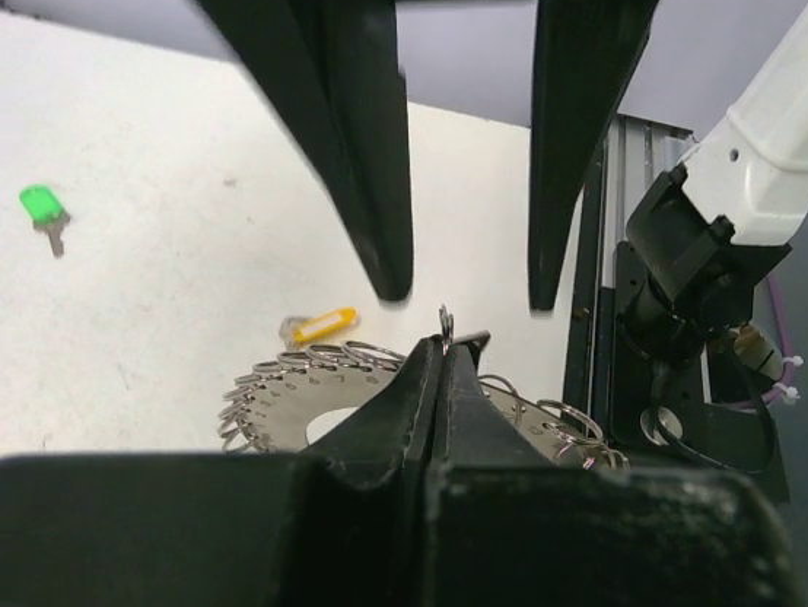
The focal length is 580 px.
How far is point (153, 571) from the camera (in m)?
0.03
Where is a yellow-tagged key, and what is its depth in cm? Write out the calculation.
Pixel: (342, 318)
Edge pixels: (292, 338), (357, 312)
Apparent span = sqrt((357 - 292)^2 + (338 - 312)^2) = 70 px
Actual span: about 5.0 cm
Depth = focal length * actual span / apparent span = 580 * 5.0 / 70 = 41.4 cm
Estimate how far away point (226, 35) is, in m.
0.10
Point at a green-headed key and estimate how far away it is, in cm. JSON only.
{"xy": [50, 218], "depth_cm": 45.5}
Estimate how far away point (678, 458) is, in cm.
39.2
